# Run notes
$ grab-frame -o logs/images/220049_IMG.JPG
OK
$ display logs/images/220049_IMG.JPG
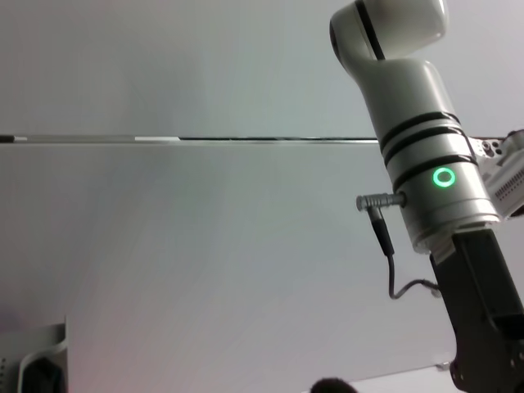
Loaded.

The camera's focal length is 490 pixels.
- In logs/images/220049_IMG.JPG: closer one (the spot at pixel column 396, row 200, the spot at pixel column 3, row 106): the spot at pixel column 396, row 200
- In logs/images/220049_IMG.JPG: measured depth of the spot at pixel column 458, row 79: 73.4 cm
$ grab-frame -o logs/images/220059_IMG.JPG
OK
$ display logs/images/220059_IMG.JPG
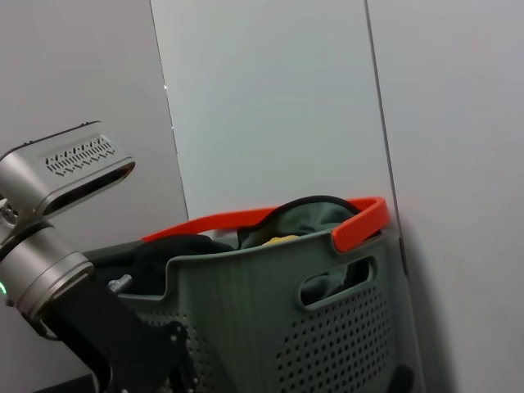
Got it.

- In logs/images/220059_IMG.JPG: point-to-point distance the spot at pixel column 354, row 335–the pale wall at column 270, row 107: 33.1 cm
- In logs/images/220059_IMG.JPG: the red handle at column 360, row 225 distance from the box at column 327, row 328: 10.3 cm
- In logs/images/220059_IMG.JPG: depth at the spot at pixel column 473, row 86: 48.2 cm
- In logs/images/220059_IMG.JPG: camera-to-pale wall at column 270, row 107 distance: 68.0 cm
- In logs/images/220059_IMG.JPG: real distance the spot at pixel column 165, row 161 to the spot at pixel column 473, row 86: 50.3 cm
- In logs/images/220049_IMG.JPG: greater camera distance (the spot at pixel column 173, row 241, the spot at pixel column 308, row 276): the spot at pixel column 308, row 276
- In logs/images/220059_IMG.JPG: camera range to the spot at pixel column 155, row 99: 82.0 cm
